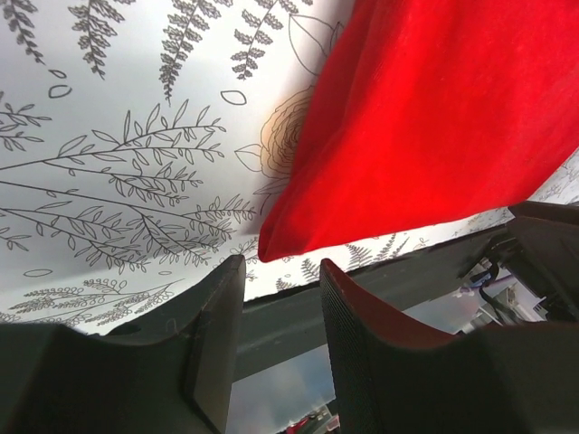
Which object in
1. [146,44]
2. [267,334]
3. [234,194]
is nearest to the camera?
[146,44]

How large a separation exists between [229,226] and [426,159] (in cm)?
9.2

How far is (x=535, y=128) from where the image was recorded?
0.626ft

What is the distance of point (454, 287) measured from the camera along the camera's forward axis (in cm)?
46.6

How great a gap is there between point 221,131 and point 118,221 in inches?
1.85

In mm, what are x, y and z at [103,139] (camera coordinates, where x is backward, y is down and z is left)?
(-98, -23, 50)

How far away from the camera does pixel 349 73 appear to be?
0.348 ft

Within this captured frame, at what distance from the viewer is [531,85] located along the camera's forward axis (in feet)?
0.477

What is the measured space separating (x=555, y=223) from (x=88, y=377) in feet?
1.031

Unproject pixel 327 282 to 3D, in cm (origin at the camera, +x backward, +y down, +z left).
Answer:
(-11.5, 2.0, -1.5)

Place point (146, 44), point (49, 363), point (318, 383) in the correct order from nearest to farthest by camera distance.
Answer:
point (49, 363) → point (146, 44) → point (318, 383)

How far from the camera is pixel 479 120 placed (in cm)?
15.0

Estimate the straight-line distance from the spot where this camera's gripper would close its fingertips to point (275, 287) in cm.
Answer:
7.2

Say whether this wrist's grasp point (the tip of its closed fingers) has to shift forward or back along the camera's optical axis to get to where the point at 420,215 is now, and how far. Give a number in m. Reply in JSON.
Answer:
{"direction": "forward", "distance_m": 0.045}

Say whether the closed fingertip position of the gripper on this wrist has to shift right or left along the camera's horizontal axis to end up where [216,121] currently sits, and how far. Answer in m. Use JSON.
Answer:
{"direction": "left", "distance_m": 0.019}

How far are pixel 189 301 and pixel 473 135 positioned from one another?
0.457 ft

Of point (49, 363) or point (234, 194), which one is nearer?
point (49, 363)

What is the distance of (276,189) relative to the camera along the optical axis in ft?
0.493

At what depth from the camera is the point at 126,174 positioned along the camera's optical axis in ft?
0.360

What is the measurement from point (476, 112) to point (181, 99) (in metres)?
0.118

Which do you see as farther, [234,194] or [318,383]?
[318,383]

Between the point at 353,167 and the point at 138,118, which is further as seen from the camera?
the point at 353,167

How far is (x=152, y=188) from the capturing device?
119mm

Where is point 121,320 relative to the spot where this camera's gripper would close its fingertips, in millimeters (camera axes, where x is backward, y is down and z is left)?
(-15, 29, 74)

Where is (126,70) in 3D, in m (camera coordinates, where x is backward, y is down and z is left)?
(-0.088, -0.038, 0.039)

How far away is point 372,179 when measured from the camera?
0.148 metres

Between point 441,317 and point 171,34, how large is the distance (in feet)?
2.068
